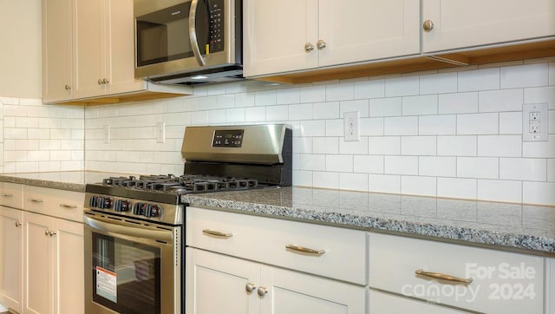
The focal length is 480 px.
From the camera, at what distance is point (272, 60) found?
2033 mm

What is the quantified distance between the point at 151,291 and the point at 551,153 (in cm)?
164

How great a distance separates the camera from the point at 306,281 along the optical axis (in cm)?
156

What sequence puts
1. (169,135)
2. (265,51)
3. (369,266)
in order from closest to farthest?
(369,266) → (265,51) → (169,135)

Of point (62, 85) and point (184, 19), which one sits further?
point (62, 85)

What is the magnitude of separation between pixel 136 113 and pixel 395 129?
1.97 meters

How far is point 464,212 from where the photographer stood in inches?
57.9

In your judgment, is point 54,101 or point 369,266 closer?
point 369,266

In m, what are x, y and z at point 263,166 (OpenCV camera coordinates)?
(-0.07, 0.04, 2.37)

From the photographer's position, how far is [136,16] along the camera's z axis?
2648mm

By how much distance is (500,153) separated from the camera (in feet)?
5.66

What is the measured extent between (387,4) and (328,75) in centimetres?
56

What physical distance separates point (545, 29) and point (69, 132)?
10.9 ft

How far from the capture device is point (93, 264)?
7.95 feet

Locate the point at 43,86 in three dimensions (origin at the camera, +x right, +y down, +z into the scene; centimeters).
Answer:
(-168, -51, 349)

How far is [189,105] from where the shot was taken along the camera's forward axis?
9.64 feet

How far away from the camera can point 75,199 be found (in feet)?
8.49

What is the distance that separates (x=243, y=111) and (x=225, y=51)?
516mm

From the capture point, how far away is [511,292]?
3.71 feet

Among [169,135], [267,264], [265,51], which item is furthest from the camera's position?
[169,135]

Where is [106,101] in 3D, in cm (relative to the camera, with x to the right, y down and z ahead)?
(-122, -40, 345)

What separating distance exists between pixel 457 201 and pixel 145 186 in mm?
1318

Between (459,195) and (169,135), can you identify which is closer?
(459,195)
